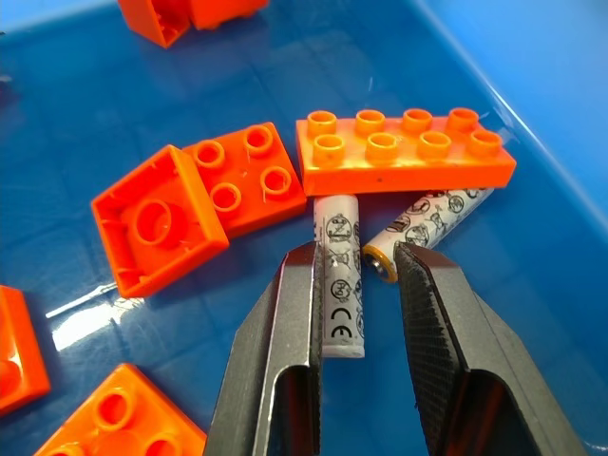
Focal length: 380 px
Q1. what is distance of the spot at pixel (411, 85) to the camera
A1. Depth: 148 millimeters.

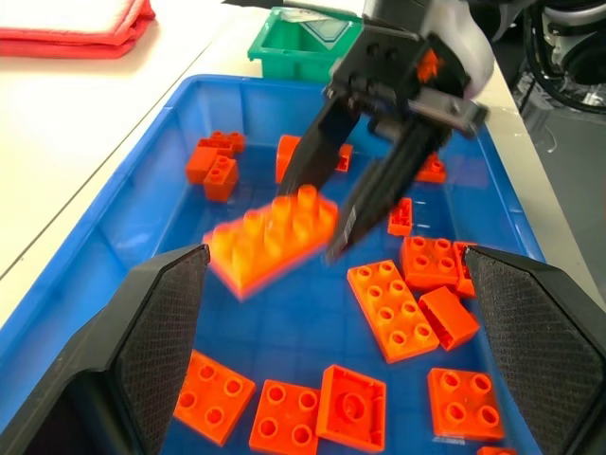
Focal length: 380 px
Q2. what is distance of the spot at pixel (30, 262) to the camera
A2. Depth: 237 millimeters.

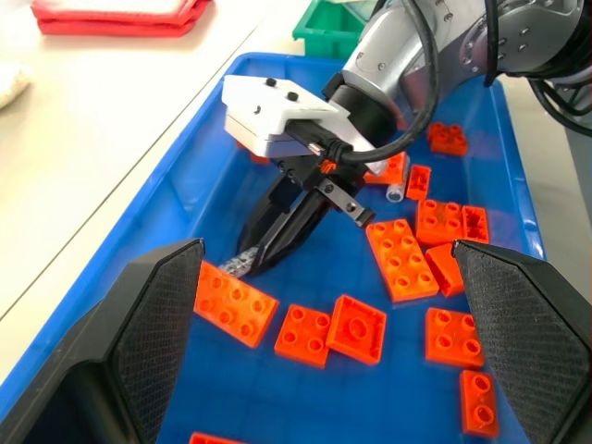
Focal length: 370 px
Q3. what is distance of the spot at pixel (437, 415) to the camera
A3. Depth: 188 millimeters.

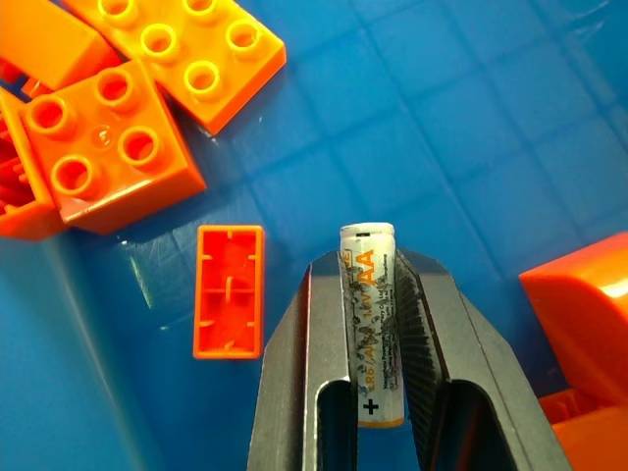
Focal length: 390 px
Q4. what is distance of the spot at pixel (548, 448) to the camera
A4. Depth: 53 millimeters.

